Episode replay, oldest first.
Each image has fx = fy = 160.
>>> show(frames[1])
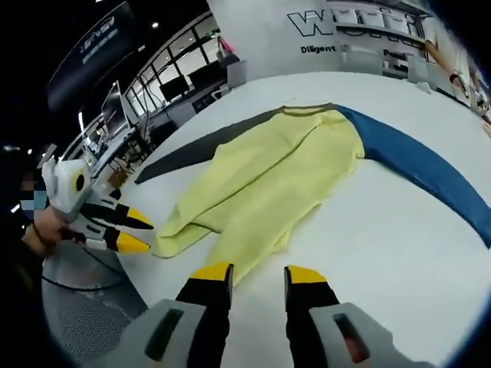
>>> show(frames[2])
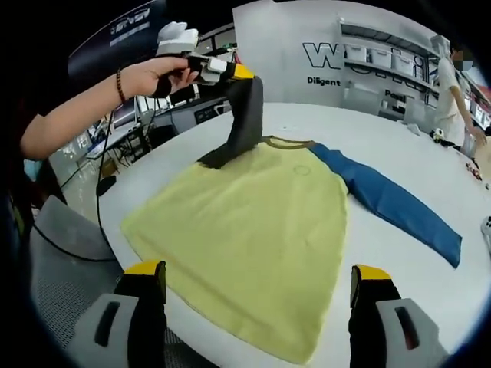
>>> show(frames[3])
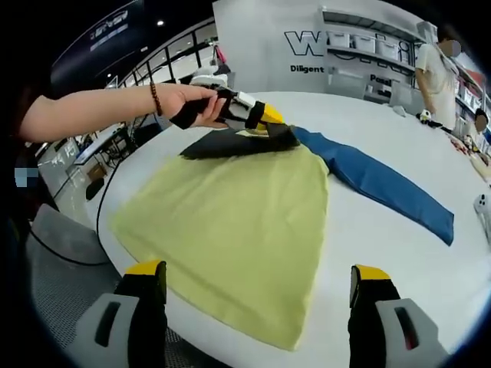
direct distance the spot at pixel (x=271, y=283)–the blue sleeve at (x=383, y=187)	9 in
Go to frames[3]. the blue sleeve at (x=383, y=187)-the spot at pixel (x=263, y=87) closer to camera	The blue sleeve at (x=383, y=187)
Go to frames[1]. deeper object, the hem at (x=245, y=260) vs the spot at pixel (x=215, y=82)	The spot at pixel (x=215, y=82)
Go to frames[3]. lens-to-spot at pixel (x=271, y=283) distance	6 in
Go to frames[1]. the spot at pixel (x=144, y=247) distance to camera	6 in
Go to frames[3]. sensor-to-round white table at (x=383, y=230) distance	6 in
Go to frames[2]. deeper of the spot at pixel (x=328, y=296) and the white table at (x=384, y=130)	The white table at (x=384, y=130)
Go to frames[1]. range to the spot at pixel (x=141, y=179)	16 in
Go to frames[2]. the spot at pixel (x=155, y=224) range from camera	9 in
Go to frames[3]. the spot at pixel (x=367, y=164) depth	10 in
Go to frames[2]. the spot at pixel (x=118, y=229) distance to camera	9 in
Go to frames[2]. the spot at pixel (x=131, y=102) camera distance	18 in
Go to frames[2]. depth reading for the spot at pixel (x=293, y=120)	24 in
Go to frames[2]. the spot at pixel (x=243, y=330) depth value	4 in
